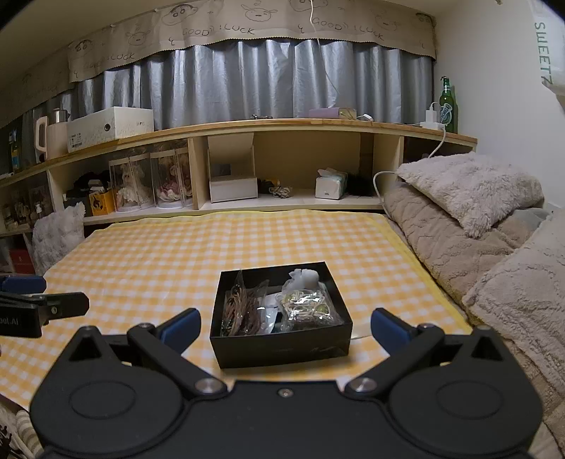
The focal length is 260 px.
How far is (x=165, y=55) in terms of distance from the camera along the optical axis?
2.820ft

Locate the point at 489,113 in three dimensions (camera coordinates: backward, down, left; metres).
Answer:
(-0.666, -0.488, -0.750)

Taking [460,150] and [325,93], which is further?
[325,93]

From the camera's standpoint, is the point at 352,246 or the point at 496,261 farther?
the point at 352,246

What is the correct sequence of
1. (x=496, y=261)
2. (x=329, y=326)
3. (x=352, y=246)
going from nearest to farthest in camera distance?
1. (x=329, y=326)
2. (x=496, y=261)
3. (x=352, y=246)

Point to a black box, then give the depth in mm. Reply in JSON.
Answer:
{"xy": [283, 347], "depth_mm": 345}

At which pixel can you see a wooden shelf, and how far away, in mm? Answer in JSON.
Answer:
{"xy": [247, 125], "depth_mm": 744}

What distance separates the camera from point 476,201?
507 millimetres

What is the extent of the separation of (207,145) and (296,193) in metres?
0.387

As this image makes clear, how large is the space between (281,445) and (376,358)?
0.372 m

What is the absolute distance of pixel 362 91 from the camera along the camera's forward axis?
101.1 cm

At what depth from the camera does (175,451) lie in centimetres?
3.3

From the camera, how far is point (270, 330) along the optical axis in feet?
1.275

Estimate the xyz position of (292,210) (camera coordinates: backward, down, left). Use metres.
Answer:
(-0.871, -0.113, -0.013)

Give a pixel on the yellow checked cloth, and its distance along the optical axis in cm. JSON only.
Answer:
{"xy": [159, 261], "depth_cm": 61.3}

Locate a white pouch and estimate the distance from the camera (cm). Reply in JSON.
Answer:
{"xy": [304, 278], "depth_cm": 45.6}

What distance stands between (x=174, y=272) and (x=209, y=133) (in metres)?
0.452

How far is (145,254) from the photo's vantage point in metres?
0.640

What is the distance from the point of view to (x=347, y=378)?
0.330 metres

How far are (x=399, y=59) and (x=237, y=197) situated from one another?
0.958m

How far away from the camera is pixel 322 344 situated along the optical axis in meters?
0.350
